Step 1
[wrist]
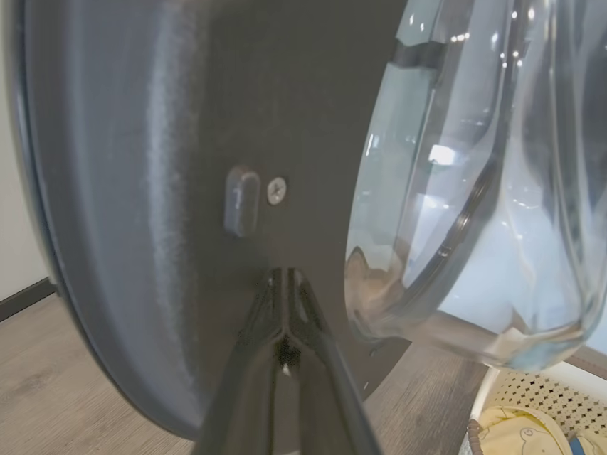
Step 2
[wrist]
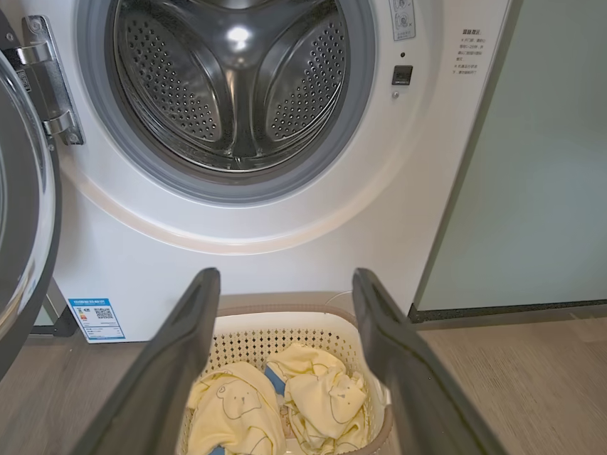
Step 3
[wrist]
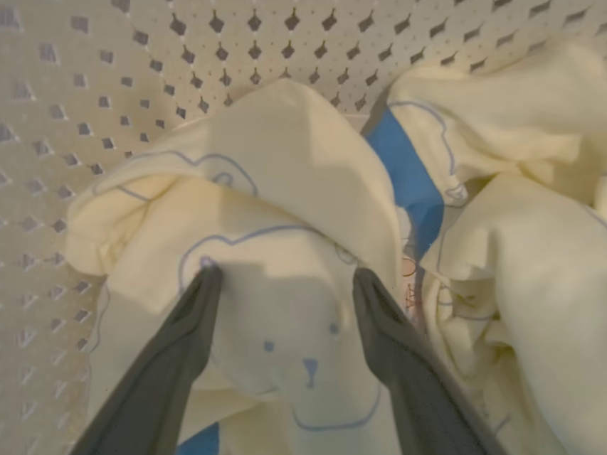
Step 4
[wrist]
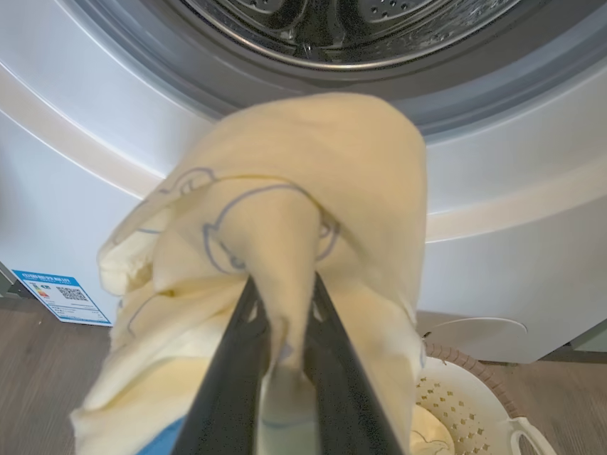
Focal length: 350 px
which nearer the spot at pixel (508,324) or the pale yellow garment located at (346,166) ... The pale yellow garment located at (346,166).
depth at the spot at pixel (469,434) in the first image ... 16 inches.
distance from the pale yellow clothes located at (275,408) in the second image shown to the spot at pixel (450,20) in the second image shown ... 22 inches.
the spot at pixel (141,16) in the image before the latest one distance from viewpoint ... 4 inches.
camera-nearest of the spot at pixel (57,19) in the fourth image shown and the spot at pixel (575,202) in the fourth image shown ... The spot at pixel (57,19) in the fourth image shown.
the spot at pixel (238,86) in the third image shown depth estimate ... 5 inches.
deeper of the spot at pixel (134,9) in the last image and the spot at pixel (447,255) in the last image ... The spot at pixel (447,255) in the last image.
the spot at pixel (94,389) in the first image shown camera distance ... 24 inches.
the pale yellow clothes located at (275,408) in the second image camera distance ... 21 inches.
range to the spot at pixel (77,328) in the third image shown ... 6 inches.
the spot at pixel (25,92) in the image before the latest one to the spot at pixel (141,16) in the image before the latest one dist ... 2 inches.
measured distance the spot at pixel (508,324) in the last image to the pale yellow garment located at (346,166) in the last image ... 13 inches.
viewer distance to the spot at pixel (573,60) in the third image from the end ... 16 inches.
